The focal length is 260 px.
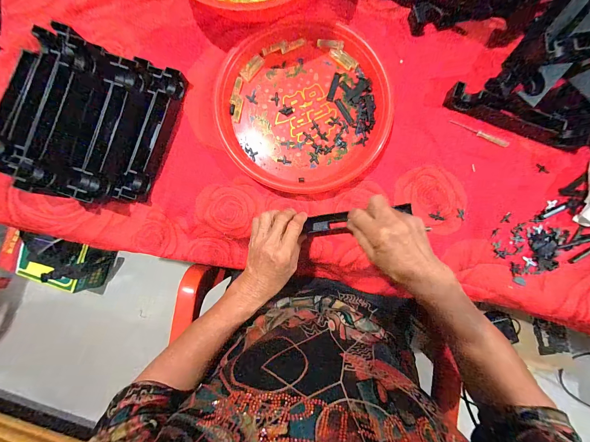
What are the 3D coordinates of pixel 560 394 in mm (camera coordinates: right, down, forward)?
(895, 583, 864)

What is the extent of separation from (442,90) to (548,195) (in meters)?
0.23

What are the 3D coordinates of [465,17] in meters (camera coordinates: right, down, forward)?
(0.257, -0.307, 0.387)

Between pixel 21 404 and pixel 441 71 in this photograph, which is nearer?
pixel 441 71

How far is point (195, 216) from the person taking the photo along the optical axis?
0.40 meters

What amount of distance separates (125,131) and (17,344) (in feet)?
4.16

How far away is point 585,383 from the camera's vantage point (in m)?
0.92

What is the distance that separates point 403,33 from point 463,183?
24.8cm

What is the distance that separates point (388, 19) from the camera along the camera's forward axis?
397mm

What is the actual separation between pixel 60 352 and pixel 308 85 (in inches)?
58.07

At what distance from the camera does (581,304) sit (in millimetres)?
385

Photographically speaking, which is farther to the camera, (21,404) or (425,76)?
(21,404)

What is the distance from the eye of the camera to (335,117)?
392 millimetres

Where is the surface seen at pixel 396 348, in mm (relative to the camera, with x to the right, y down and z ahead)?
(157, 199, 399)

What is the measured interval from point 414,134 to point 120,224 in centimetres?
47.0

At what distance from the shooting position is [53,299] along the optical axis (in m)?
1.07

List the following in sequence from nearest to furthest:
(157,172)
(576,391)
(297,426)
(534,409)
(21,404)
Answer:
(297,426) < (534,409) < (157,172) < (576,391) < (21,404)

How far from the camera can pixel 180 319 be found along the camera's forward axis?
402 mm

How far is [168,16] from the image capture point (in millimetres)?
401

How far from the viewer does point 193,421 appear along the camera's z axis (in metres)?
0.20

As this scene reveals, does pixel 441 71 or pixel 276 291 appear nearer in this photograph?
pixel 276 291

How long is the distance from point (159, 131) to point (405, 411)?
44.6 cm

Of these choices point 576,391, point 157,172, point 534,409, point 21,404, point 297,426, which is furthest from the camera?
point 21,404
